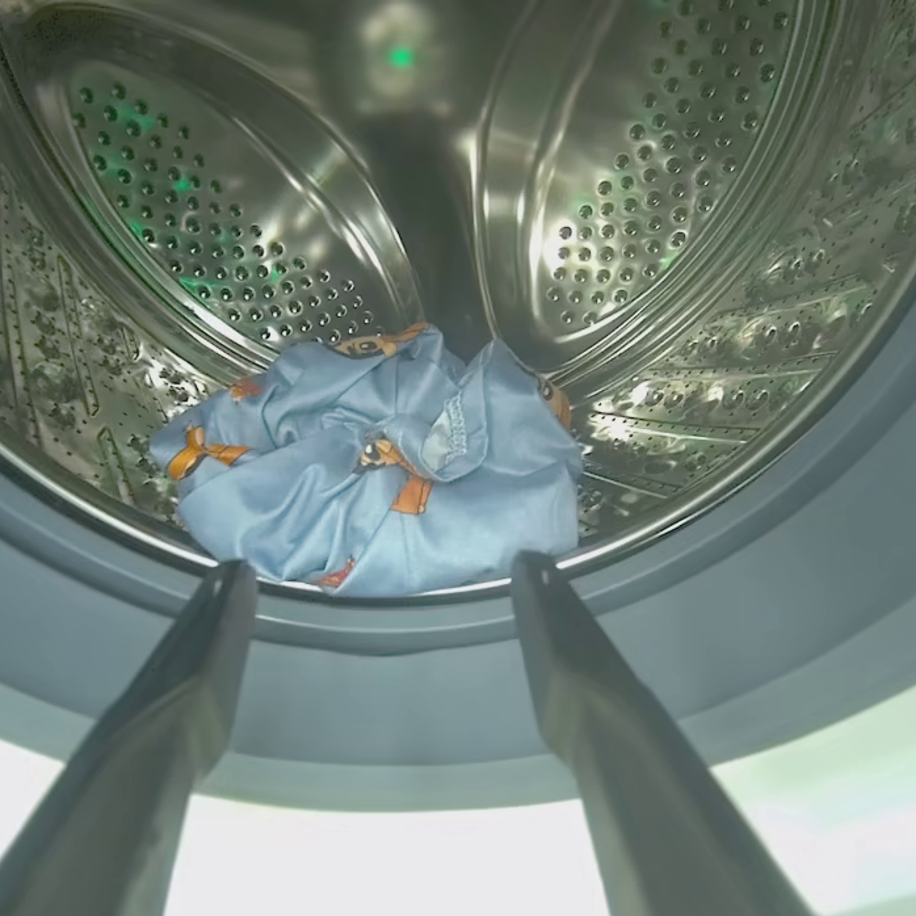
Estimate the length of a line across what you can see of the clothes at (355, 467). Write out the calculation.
Real size ≈ 15.4 cm
Endpoints: (177, 494), (572, 435)
Apparent size = √((572 - 177)² + (494 - 435)²) = 399 px
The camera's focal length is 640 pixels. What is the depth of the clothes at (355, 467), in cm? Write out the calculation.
Depth = focal length × real size / apparent size = 640 × 15.4 / 399 = 24.7 cm
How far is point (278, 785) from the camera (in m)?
0.18
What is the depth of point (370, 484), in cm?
23.6
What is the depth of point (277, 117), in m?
0.38
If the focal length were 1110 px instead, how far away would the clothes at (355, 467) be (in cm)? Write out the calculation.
Depth = focal length × real size / apparent size = 1110 × 15.4 / 399 = 42.8 cm
